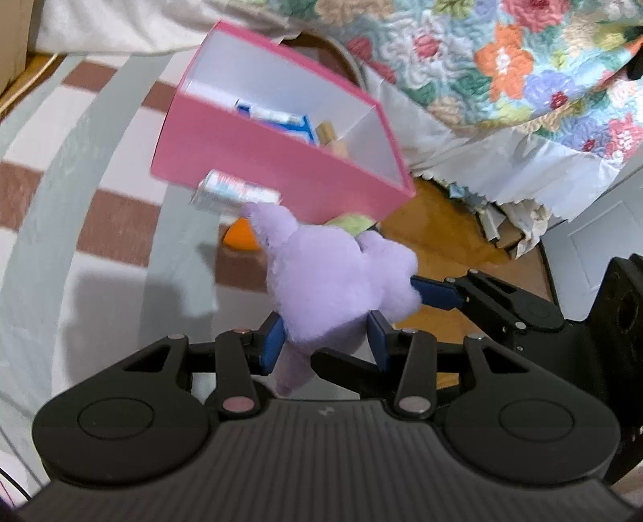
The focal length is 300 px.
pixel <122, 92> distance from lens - 27.5 centimeters
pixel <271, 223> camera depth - 15.8 centimeters
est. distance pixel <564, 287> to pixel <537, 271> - 34.3 centimeters
